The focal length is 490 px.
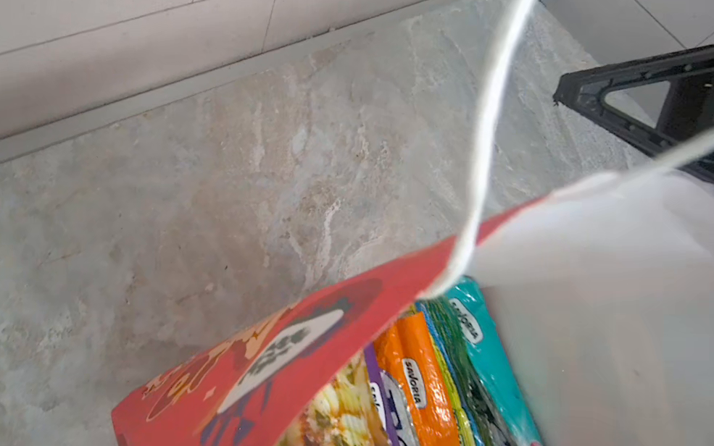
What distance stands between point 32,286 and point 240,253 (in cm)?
16.1

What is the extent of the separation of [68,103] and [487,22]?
511 mm

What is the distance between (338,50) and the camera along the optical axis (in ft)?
1.756

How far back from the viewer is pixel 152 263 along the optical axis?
365 millimetres

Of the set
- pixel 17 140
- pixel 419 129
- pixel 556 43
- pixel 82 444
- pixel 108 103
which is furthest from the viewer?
pixel 556 43

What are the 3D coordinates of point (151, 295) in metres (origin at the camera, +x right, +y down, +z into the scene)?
(-0.160, 0.054, 0.356)

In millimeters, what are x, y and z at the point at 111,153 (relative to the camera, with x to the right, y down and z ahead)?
(-215, -56, 388)

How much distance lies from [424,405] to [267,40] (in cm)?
39.0

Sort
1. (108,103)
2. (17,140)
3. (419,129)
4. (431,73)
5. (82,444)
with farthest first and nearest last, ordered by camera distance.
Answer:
(431,73) → (419,129) → (108,103) → (17,140) → (82,444)

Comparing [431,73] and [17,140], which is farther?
[431,73]

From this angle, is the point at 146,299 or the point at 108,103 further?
the point at 108,103

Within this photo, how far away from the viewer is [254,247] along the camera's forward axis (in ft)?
1.331

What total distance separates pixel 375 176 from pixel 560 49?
34.9 centimetres

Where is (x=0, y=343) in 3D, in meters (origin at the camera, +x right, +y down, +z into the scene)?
(-0.249, 0.081, 0.302)

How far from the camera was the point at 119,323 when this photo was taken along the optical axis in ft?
1.111

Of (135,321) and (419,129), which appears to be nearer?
(135,321)

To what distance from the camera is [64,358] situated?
0.315m

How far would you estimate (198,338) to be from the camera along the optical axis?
35.8 cm

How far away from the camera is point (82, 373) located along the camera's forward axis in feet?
1.041

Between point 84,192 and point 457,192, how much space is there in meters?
0.353

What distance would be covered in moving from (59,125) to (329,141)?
253 mm

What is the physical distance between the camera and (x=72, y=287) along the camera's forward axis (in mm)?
335

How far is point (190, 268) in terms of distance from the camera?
376 millimetres
